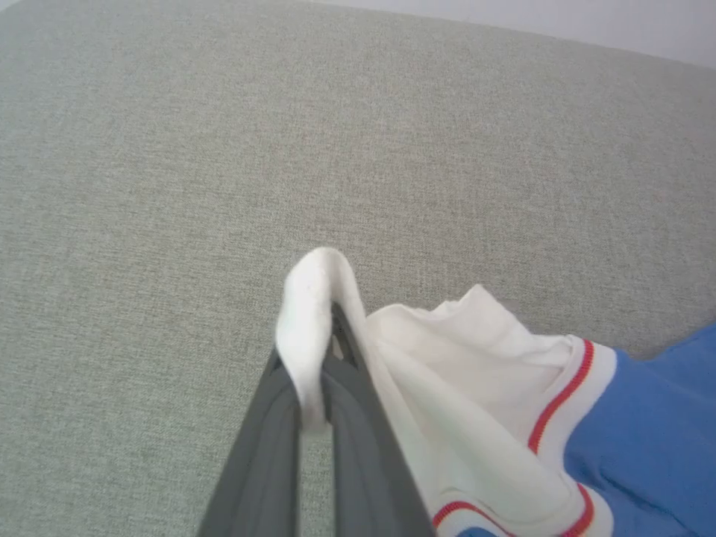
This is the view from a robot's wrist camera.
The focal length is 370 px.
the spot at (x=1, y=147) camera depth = 19.5 centimetres
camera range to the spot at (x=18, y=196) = 17.8 centimetres
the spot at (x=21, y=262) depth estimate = 16.1 centimetres
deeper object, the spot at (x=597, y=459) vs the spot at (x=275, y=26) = the spot at (x=275, y=26)
